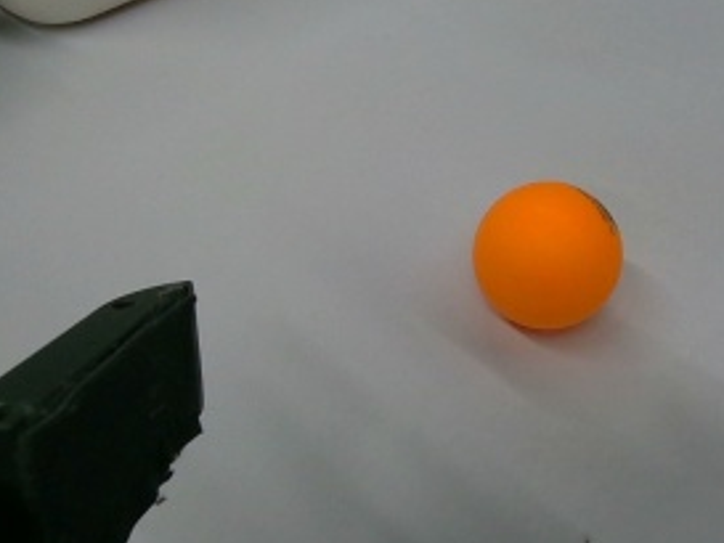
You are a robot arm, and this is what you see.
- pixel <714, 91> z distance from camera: 21.8 cm
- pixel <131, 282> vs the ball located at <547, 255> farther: pixel <131, 282>
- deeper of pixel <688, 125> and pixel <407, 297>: pixel <688, 125>
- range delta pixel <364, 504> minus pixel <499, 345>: -2.1 cm
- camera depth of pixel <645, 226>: 17.9 cm
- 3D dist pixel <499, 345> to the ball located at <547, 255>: 3.2 cm
